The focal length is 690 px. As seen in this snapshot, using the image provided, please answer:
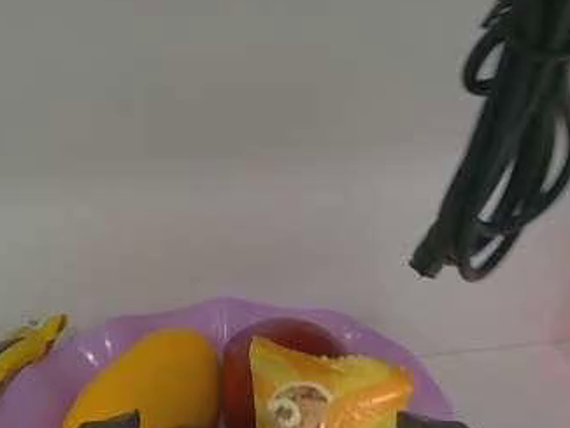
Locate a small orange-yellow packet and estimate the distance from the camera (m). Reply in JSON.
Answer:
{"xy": [320, 404], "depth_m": 0.269}

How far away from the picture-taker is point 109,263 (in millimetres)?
406

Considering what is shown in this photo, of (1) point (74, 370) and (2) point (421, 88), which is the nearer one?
(1) point (74, 370)

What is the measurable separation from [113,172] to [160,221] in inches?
1.57

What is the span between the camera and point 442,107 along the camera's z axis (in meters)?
0.414

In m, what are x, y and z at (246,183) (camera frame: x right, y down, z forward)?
(-0.023, -0.017, 0.406)

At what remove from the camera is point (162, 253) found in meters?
0.409

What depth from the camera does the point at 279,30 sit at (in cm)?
38.4

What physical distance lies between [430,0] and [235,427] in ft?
0.828

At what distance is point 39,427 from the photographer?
31.9cm

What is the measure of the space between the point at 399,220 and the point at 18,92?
23.3 cm

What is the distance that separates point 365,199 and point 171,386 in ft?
0.542

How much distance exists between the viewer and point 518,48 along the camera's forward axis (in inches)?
5.85

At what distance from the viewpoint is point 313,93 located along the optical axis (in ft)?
1.305

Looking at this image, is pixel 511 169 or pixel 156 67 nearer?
pixel 511 169

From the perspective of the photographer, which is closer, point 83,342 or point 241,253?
point 83,342

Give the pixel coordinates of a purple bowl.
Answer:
[430,411]

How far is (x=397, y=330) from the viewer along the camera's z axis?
17.84 inches

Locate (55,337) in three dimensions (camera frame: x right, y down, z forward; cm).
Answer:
(-13.1, 7.0, 37.9)
